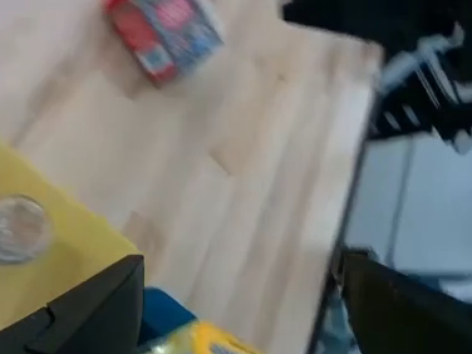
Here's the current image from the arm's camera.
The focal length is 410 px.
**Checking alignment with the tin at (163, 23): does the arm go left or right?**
Left

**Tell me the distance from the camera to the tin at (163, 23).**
0.318 meters

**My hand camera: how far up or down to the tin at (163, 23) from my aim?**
Up 0.077 meters

